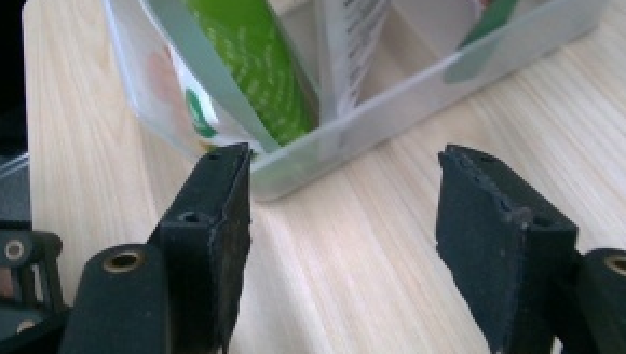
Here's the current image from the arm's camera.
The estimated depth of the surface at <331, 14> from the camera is 17.2 centimeters.
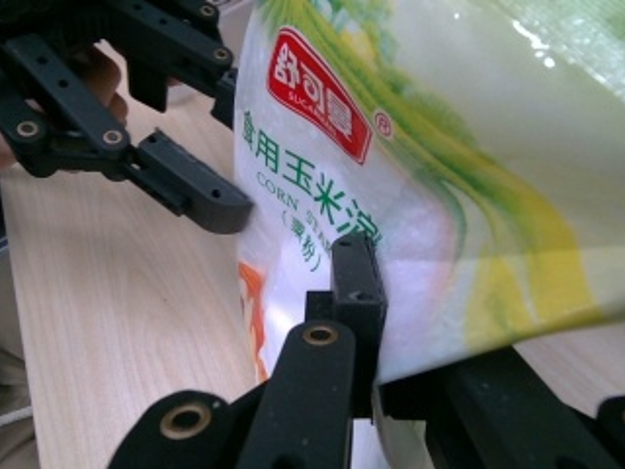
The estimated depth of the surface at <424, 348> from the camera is 7.0 centimeters.
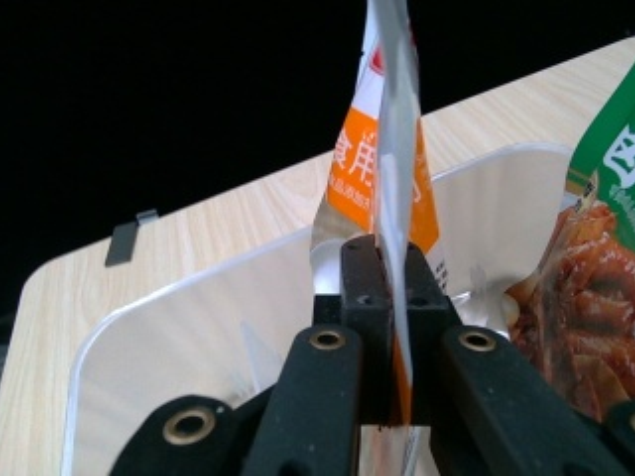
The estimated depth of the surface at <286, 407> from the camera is 5.6 centimeters.
